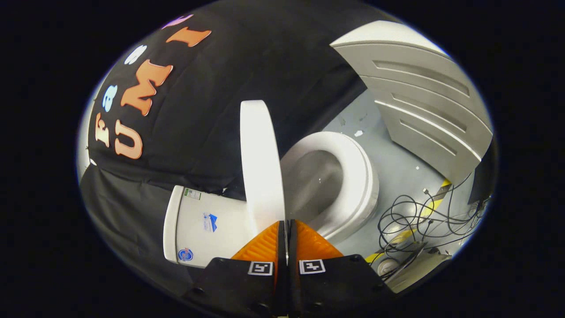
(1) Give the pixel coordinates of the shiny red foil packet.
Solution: Not in frame
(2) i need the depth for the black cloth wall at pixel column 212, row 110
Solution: 0.714 meters
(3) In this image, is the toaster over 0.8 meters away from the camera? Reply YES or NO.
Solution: No toaster visible
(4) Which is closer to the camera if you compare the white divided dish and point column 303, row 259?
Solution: No white divided dish in this image
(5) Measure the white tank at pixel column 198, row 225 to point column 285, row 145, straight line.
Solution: 0.849 meters
